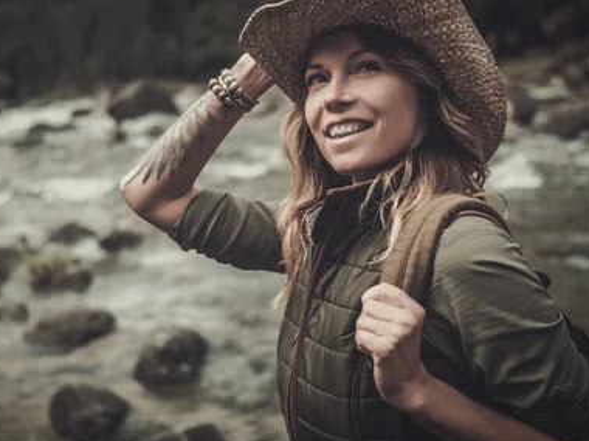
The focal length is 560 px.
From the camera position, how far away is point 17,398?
17.1 ft

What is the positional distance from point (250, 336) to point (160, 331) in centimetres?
111

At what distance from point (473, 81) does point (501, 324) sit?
73 cm

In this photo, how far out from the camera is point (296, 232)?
76.5 inches

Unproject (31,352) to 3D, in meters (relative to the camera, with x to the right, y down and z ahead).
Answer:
(-2.88, 1.44, 6.02)

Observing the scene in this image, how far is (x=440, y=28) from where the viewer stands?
5.25ft

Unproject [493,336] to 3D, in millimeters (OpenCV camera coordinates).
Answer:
(435, 253, 1303)

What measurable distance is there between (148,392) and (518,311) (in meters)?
4.58

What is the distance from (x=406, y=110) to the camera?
1.65m

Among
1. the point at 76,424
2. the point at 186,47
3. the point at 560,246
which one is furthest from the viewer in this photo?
the point at 186,47

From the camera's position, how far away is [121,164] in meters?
15.5

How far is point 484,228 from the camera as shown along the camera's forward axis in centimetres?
140

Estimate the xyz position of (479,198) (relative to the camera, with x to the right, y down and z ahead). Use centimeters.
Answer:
(51, -6, 163)

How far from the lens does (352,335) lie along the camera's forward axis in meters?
1.57

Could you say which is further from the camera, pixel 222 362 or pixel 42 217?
pixel 42 217

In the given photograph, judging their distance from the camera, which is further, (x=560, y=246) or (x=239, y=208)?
(x=560, y=246)

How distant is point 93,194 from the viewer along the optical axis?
13.0 metres

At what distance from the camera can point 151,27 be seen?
41.7m

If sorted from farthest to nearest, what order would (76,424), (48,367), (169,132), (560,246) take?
(560,246) > (48,367) > (76,424) > (169,132)

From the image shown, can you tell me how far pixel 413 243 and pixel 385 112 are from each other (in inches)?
16.3

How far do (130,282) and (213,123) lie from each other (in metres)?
6.43

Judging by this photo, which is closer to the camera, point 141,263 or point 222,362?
point 222,362

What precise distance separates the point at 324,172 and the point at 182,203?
21.2 inches
